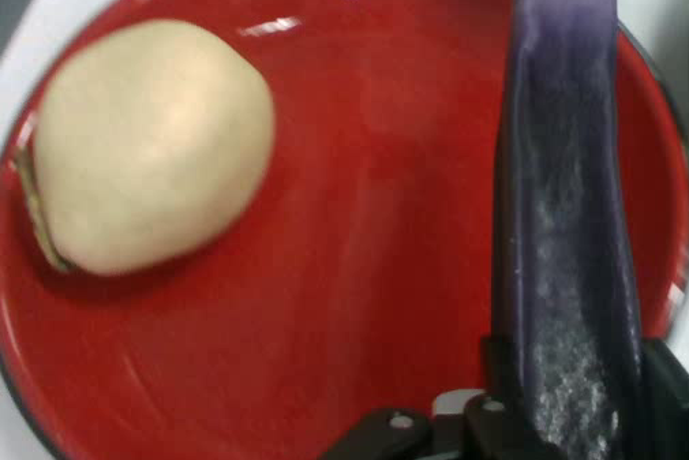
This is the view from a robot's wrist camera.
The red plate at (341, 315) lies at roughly 11.8 inches from the camera.
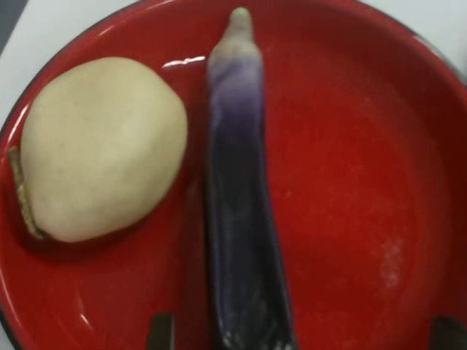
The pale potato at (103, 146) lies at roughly 9.7 inches from the camera.
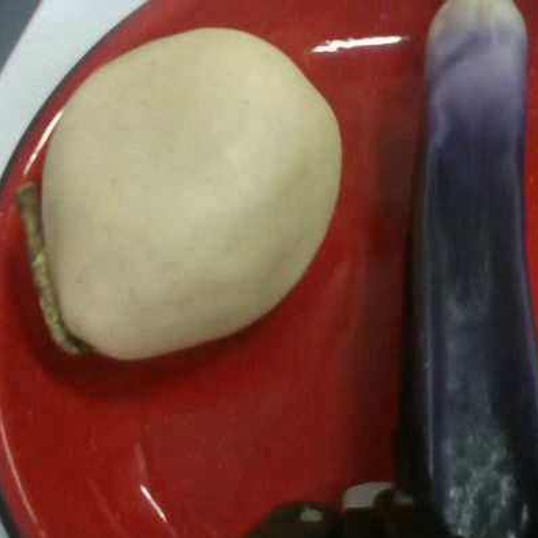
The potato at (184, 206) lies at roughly 7.5 inches from the camera.
